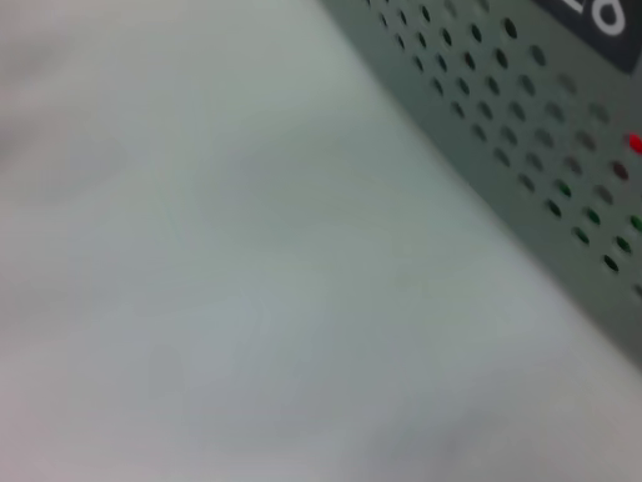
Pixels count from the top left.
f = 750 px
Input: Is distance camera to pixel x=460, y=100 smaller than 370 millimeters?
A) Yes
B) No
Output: A
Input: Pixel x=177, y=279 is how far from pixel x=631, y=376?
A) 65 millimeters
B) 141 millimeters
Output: B
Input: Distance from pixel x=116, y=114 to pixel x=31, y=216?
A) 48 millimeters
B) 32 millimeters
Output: A
